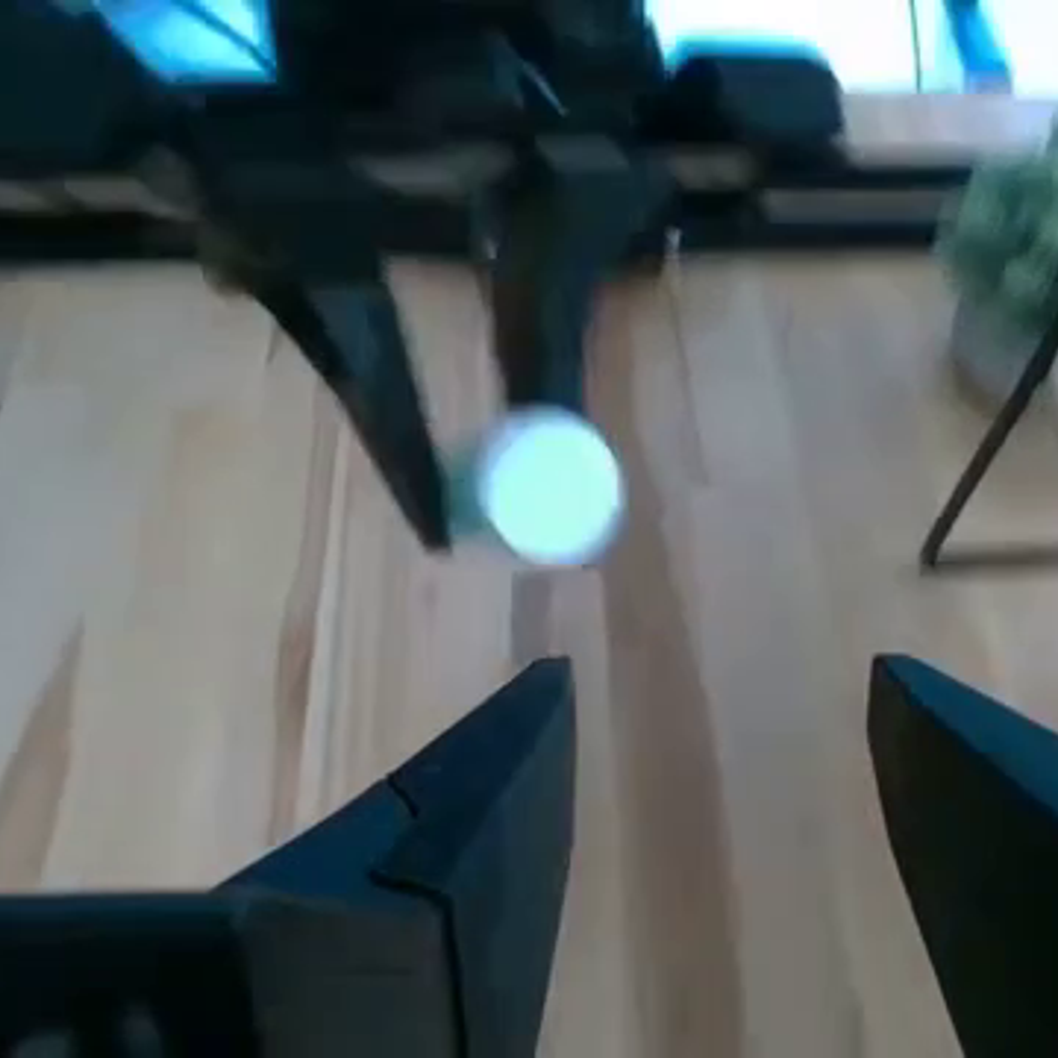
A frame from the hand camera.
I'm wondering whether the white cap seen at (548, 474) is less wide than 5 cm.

Yes

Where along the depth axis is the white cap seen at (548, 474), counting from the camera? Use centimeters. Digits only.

15.4

